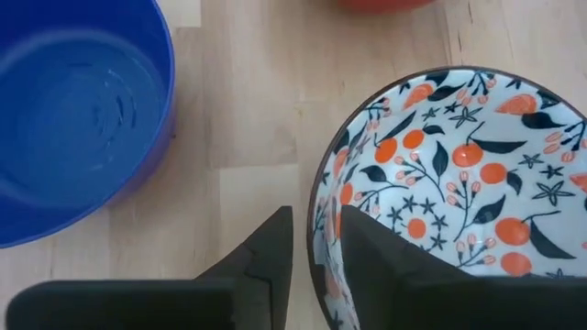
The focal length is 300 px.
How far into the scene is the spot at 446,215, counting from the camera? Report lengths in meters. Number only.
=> 0.14
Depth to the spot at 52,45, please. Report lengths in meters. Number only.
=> 0.15
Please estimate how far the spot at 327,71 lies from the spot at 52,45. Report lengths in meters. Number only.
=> 0.14
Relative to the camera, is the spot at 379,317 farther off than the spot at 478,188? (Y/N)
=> N
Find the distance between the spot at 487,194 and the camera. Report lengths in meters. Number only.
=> 0.13
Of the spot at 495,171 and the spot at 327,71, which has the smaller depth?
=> spot at 495,171
